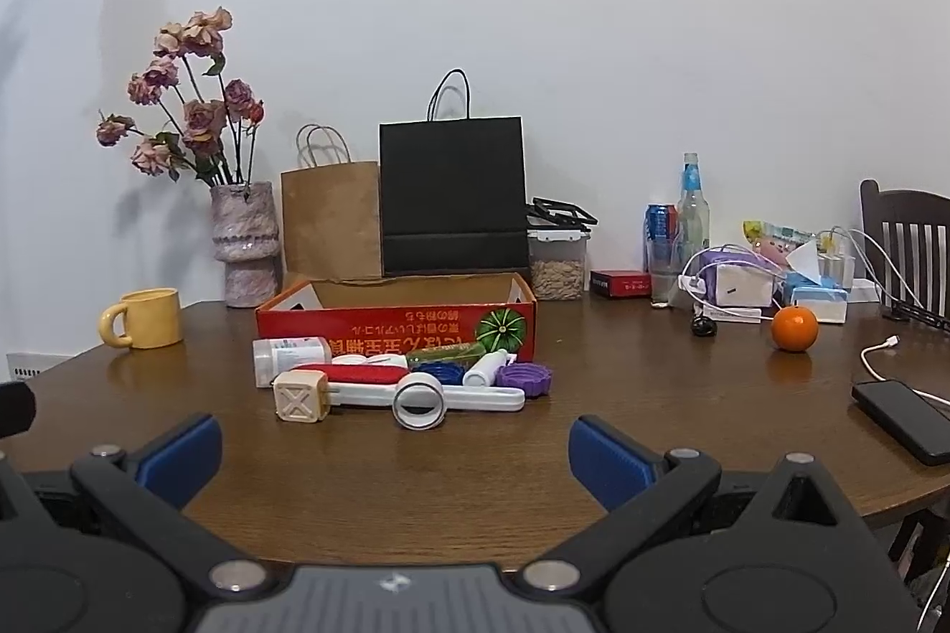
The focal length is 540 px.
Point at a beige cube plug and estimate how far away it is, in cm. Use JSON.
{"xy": [301, 397], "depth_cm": 46.8}
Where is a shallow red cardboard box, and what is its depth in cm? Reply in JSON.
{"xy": [396, 324], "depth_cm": 60.8}
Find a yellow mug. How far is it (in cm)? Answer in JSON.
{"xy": [149, 317], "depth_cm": 73.5}
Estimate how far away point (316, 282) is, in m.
0.85
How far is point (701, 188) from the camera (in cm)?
92.6
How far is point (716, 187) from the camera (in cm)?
92.1
